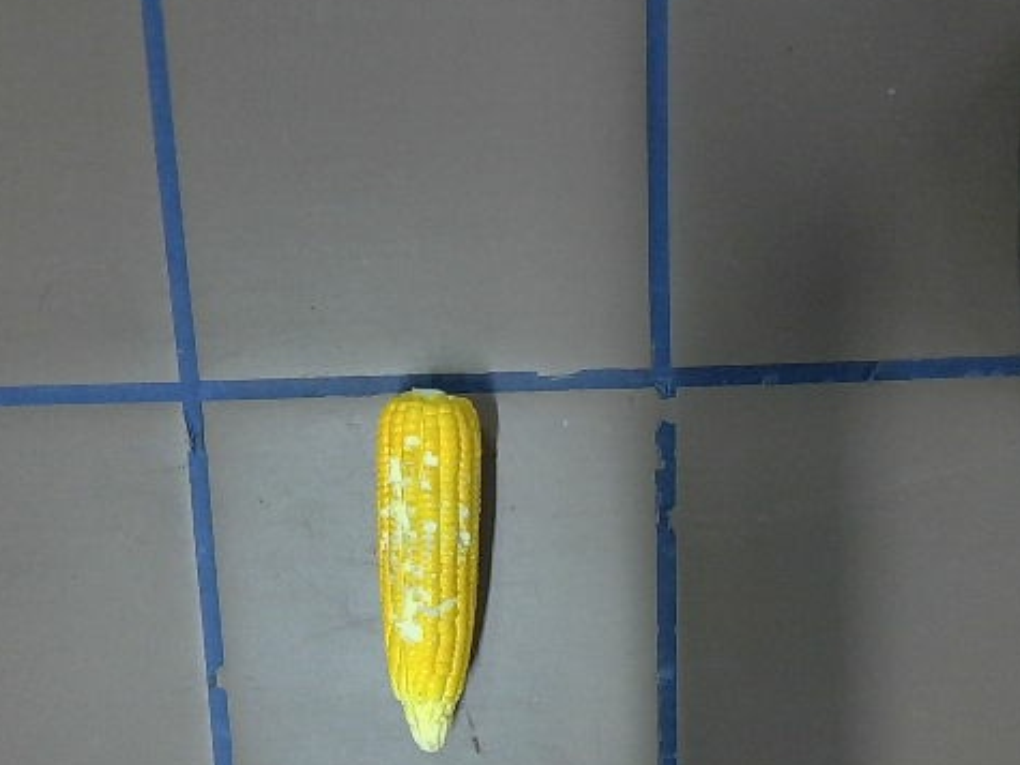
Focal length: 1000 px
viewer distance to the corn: 45.6 cm
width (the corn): 4.6 cm
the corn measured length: 18.1 cm
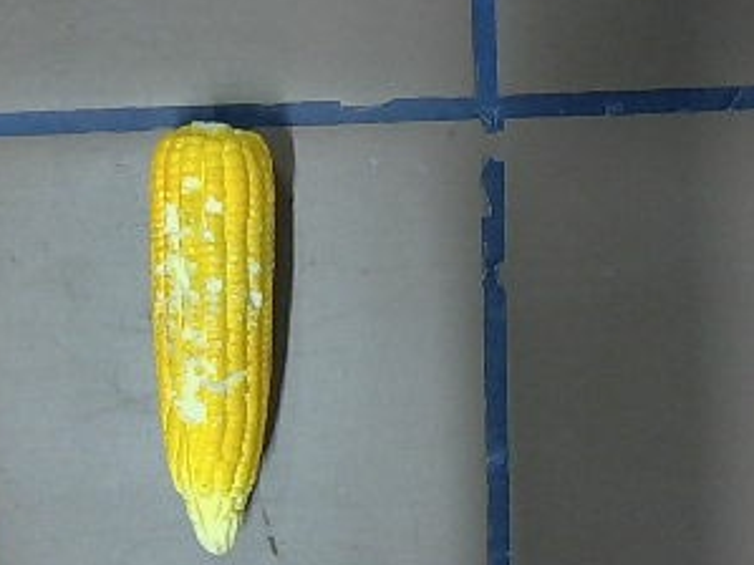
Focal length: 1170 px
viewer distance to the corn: 45.1 cm
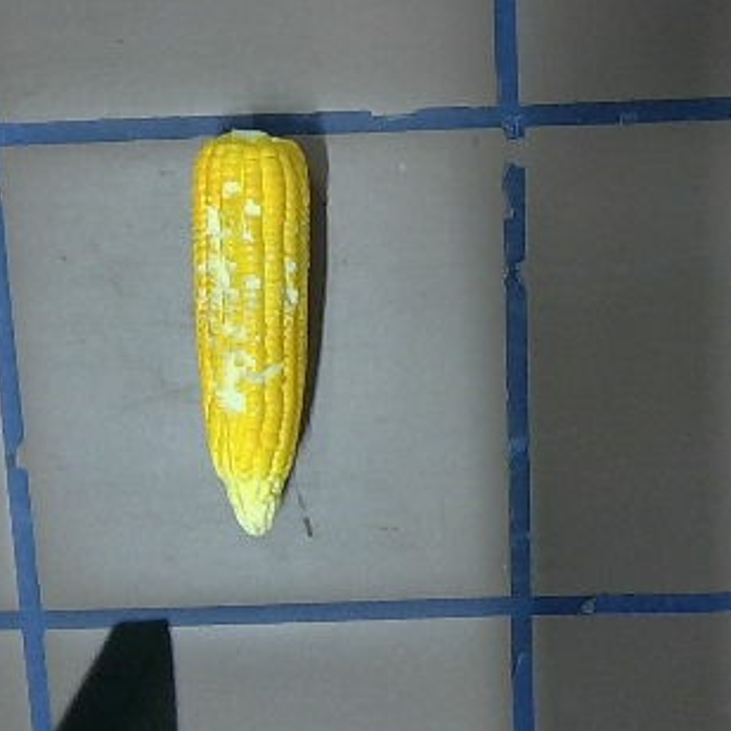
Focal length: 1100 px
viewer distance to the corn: 45.1 cm
